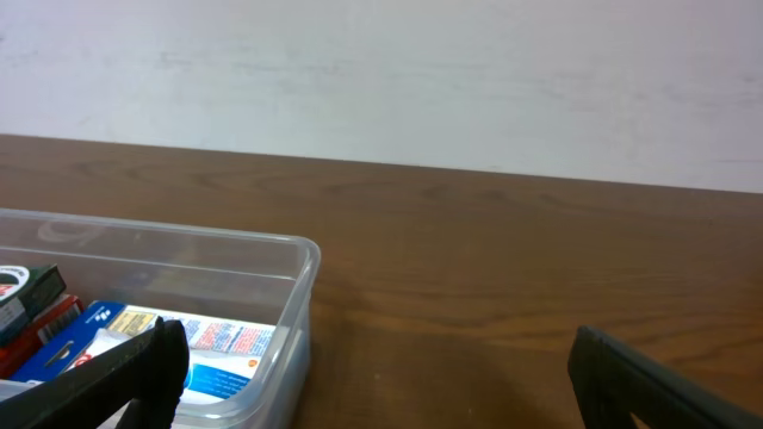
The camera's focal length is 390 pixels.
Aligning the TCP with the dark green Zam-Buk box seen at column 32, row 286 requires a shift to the left.
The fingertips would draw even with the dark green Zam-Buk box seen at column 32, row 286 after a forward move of 14 cm.
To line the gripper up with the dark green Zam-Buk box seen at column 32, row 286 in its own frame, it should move 23 cm to the left and 8 cm down.
